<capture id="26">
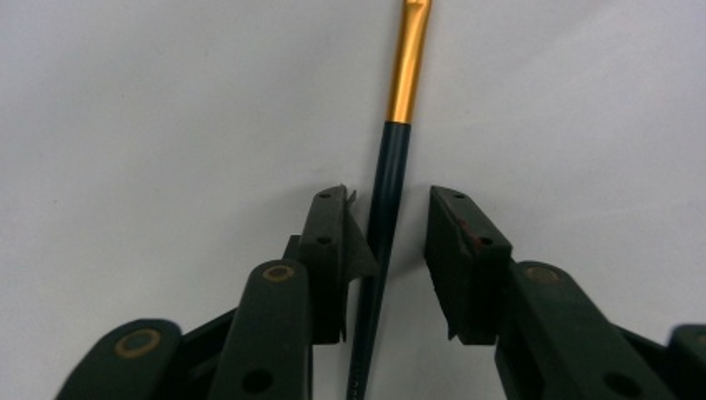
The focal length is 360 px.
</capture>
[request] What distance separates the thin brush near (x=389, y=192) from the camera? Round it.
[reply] 10 cm
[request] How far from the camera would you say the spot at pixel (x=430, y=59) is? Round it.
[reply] 10 cm
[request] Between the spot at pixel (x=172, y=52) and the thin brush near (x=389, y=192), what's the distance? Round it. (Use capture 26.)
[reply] 7 cm
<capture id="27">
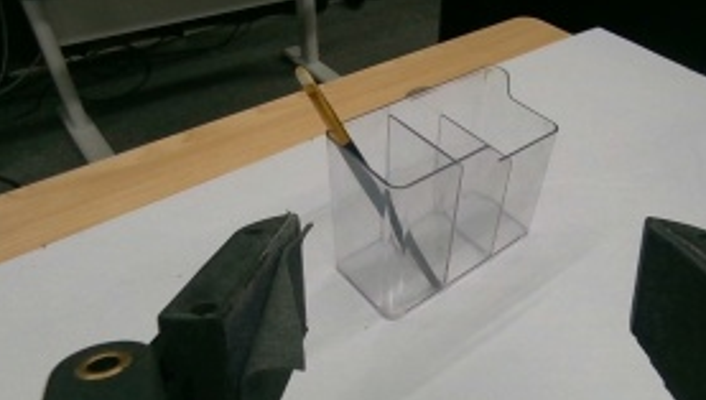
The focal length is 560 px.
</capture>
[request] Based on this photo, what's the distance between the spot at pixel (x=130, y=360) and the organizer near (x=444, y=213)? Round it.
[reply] 23 cm
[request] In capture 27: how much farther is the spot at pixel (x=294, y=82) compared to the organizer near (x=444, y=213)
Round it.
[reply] 162 cm
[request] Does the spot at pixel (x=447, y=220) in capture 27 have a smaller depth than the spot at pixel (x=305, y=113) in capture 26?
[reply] No
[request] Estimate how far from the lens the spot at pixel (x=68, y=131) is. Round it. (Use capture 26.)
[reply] 11 cm
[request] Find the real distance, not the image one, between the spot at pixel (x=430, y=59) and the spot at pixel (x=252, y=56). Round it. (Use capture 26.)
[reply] 5 cm
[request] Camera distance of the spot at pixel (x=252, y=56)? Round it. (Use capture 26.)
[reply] 10 cm
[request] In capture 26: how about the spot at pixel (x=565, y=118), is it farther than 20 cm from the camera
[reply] No
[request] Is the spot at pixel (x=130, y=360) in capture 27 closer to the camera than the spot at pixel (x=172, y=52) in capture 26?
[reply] Yes
